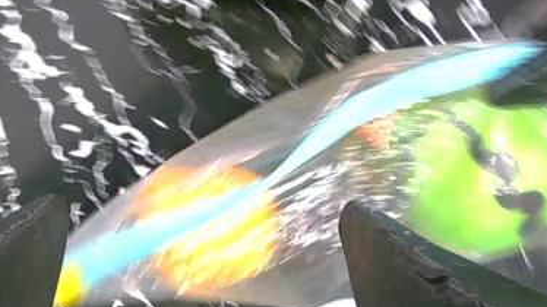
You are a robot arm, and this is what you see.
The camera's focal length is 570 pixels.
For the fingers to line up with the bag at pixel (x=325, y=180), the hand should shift 0.05 m to the right.
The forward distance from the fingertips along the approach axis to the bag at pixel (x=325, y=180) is 0.05 m.
